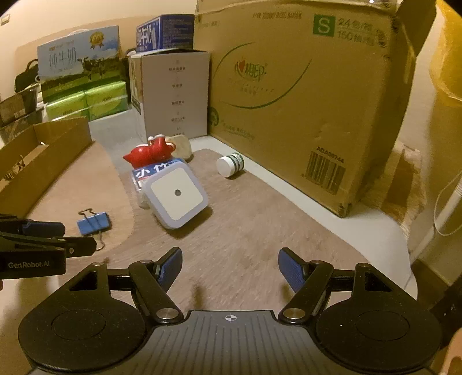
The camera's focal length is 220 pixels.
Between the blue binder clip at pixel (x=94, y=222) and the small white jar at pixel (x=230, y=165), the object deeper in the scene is the small white jar.
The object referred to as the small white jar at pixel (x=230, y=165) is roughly 42 mm long.
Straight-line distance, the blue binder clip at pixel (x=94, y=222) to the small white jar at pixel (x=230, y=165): 200 mm.
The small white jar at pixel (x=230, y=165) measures 30 mm across.
